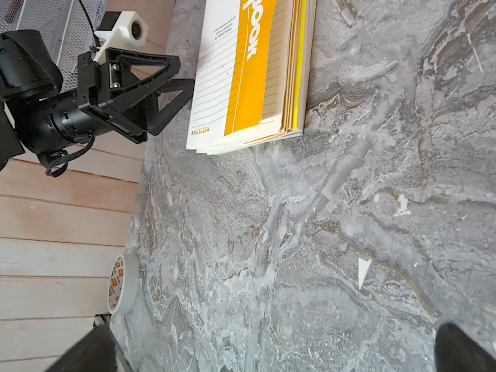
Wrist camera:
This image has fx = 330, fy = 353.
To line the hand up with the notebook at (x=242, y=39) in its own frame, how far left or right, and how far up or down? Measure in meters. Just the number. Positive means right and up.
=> (-0.040, 0.035)
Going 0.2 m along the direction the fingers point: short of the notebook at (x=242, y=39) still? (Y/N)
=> Y.
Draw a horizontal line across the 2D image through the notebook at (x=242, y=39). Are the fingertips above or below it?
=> Below.
